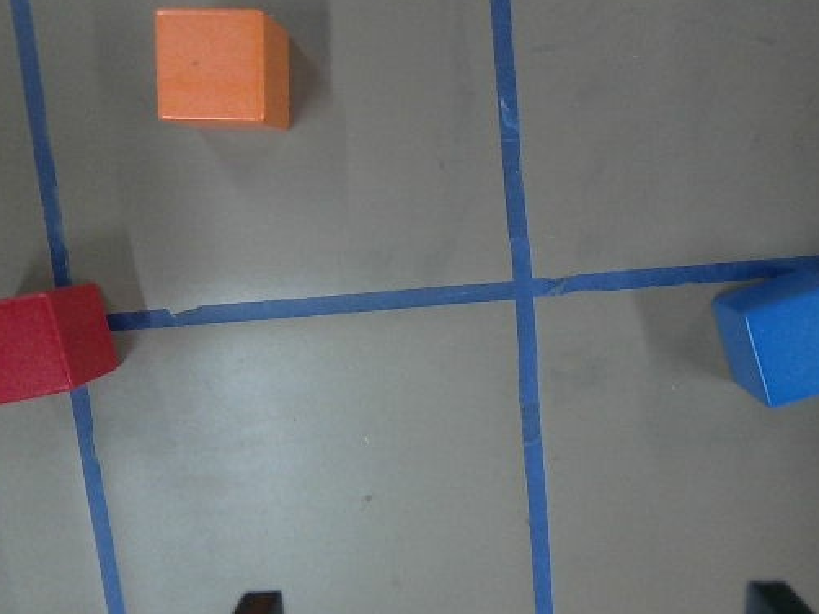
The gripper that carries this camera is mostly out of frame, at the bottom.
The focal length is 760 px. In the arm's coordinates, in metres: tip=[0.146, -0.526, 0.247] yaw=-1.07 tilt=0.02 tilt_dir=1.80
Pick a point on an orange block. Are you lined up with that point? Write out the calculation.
Orange block: pixel (224, 59)
Spot straight below the gripper: (489, 394)
Gap right in the image ≈ -0.115 m
Gap up in the image ≈ 0.163 m
Image right, in the arm's axes = (cos(yaw), sin(yaw)) = (cos(-1.07), sin(-1.07)) = (0.480, -0.877)
Image up, in the arm's axes = (-sin(yaw), cos(yaw)) = (0.877, 0.480)
Move = gap right × image right + gap up × image up = -0.115 × (0.480, -0.877) + 0.163 × (0.877, 0.480) = (0.088, 0.179) m
Goal = tip + move = (0.146, -0.526) + (0.088, 0.179) = (0.234, -0.347) m
Length of the move = √(0.088² + 0.179²) = 0.199 m
Lined up (within 0.02 m)? 0.199 ≥ 0.02, so no
